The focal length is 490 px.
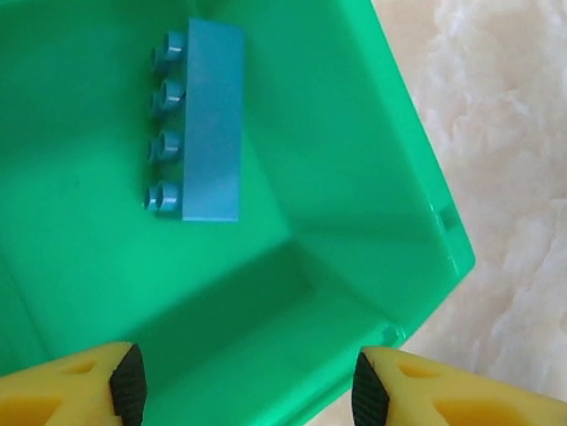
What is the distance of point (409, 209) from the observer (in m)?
0.14

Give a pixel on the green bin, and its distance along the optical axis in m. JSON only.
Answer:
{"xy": [378, 172], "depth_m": 0.147}

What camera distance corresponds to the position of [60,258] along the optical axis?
15.9 cm

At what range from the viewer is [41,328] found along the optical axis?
15.6 centimetres

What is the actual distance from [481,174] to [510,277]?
5.7cm

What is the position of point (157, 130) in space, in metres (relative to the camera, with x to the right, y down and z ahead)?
(-0.046, -0.030, 0.175)

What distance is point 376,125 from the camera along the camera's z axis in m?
0.14

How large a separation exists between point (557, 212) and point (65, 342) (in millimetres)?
265

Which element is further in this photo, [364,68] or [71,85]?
[71,85]

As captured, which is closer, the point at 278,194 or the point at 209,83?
the point at 209,83

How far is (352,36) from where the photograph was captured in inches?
5.05

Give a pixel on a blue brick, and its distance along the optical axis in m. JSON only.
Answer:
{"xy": [203, 122], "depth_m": 0.151}

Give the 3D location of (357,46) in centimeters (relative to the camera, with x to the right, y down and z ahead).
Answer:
(1.9, -4.4, 12.9)

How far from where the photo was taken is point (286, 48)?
0.491ft

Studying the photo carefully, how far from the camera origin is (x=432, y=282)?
153 millimetres

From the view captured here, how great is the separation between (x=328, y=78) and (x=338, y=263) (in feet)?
0.25

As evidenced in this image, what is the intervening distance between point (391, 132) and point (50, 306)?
0.392 ft

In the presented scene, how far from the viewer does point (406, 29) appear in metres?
0.24

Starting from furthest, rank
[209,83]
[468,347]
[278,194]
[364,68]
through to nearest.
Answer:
[468,347], [278,194], [209,83], [364,68]
